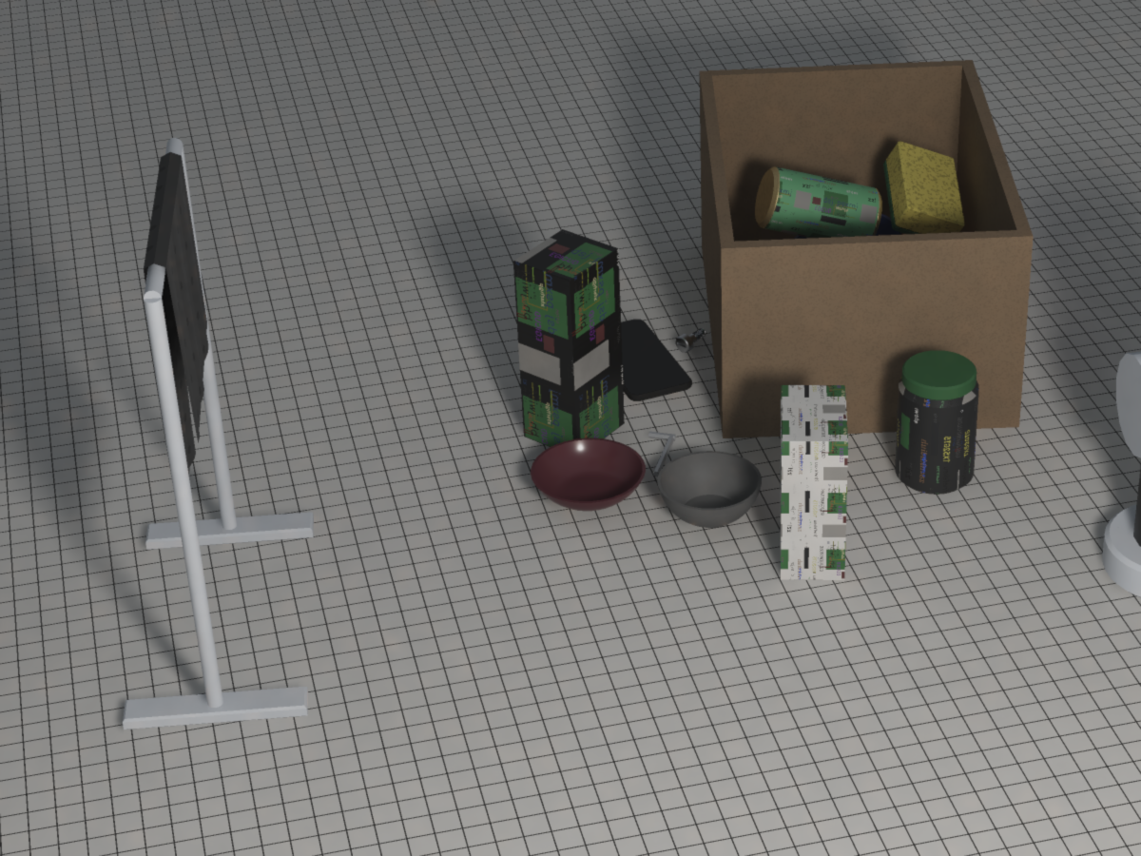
For the box @ (570, 339), the width is 10 centimeters.
The box @ (570, 339) appears at a camera distance of 239 centimeters.
The camera's distance to the phone comes out to 259 centimeters.
